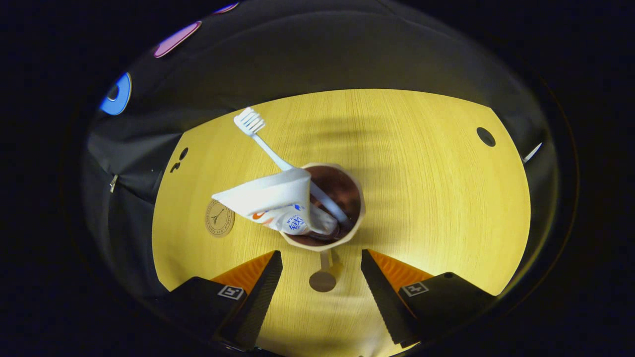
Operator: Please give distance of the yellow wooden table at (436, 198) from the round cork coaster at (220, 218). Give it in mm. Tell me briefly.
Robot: Approximately 384 millimetres.
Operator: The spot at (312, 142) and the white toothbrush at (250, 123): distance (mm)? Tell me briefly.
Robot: Estimated: 189 millimetres.
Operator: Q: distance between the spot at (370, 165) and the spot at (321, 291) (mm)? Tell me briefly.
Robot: Around 201 millimetres, point to point.
